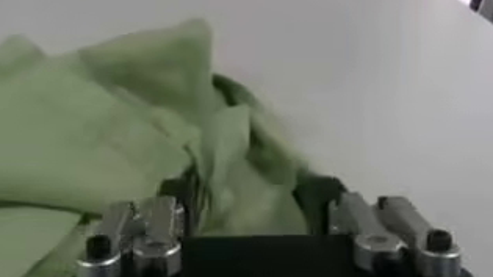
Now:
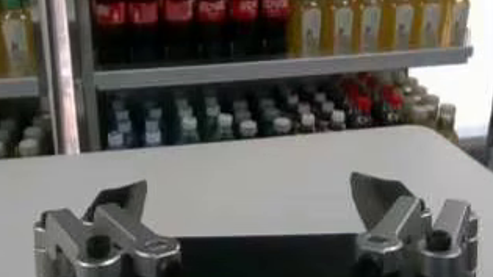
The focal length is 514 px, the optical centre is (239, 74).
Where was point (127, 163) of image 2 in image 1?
out of view
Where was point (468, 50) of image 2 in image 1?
out of view
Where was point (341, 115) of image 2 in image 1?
out of view
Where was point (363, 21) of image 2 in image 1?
out of view
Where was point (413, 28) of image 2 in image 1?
out of view
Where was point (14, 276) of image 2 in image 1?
out of view
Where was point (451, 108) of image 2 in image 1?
out of view
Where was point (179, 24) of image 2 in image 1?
out of view
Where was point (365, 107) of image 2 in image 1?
out of view
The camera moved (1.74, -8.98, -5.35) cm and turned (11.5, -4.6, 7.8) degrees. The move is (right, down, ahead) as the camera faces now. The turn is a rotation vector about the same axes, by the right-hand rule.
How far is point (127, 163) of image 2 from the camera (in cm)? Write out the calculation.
Same point in image 1: out of view, so can't triangulate
Depth ≈ 54.6 cm
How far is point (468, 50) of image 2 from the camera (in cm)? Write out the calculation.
Same point in image 1: out of view, so can't triangulate
Depth ≈ 123.5 cm
